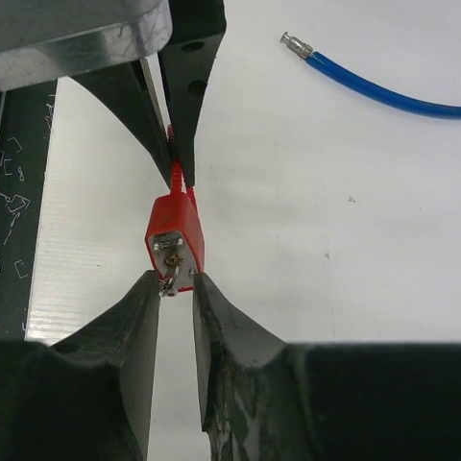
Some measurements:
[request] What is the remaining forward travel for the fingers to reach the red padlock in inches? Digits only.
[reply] 0.6
